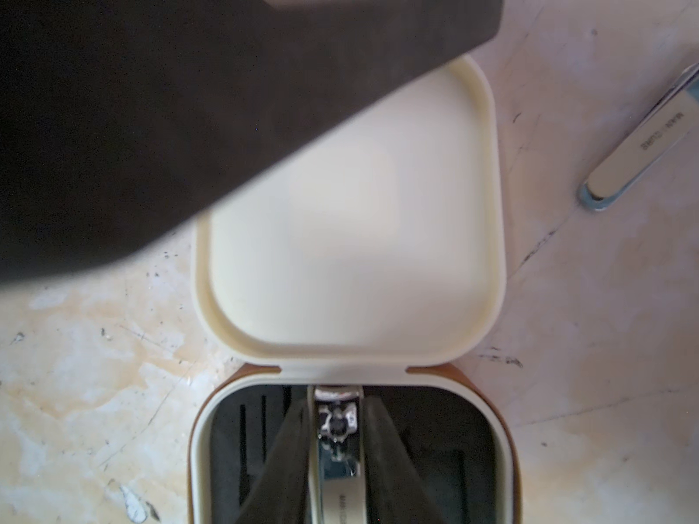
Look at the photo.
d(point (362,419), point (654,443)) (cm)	10.8
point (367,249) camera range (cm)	11.0
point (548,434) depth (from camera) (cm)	11.5
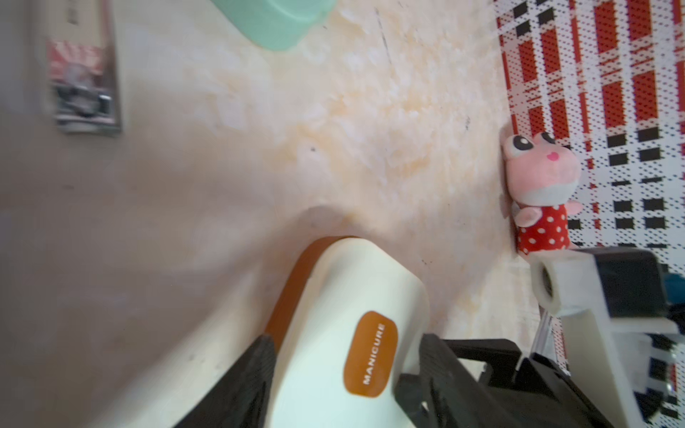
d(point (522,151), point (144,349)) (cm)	45.4
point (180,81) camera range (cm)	10.4
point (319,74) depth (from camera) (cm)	15.4
